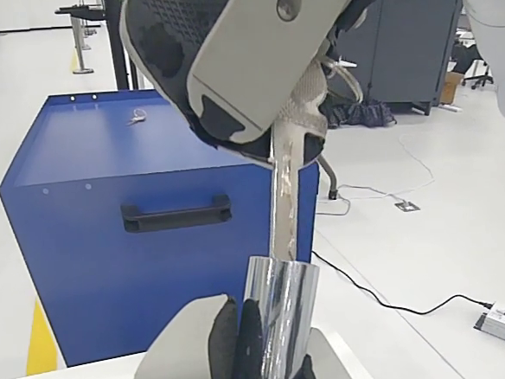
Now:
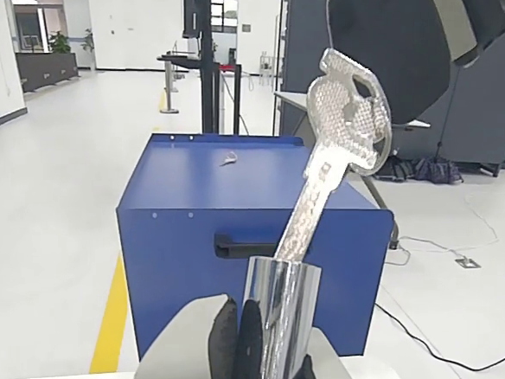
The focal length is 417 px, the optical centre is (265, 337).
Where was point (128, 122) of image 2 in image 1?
[38, 87]
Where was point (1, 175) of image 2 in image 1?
out of view
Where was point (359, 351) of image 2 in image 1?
hidden
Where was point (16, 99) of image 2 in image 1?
out of view
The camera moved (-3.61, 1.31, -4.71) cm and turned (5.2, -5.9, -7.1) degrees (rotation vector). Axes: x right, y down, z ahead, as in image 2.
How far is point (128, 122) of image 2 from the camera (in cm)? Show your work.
In image 1: (38, 87)
Lens distortion: too large to triangulate
Depth by eye ≈ 512.2 cm
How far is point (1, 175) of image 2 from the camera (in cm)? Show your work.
In image 1: out of view, so can't triangulate
Depth by eye ≈ 335.5 cm
